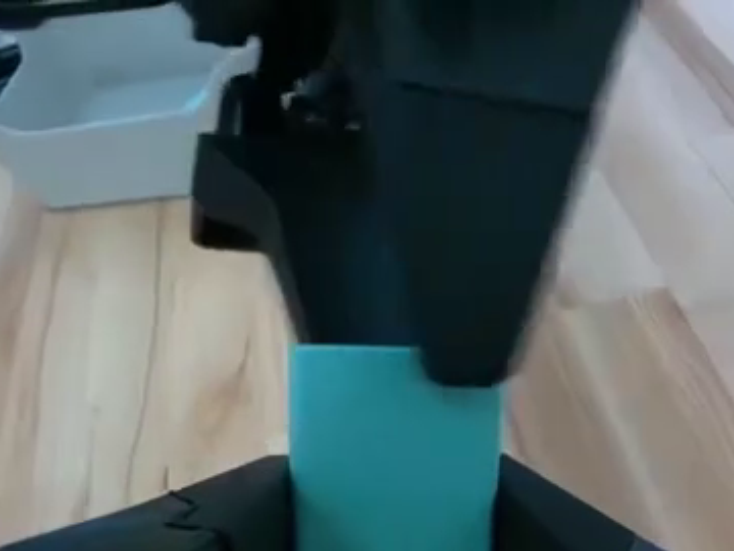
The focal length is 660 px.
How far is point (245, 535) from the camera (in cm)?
7.3
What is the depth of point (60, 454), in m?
0.297
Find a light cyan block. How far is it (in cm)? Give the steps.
Pixel: (396, 480)
Opposite edges: (290, 468), (498, 472)
Size in pixels = √((498 − 290)² + (472 − 468)²) = 208 px
Actual size ≈ 2.9 cm
Depth = focal length × actual size / size in pixels = 660 × 2.9 / 208 = 9.2 cm
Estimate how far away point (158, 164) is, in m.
0.360
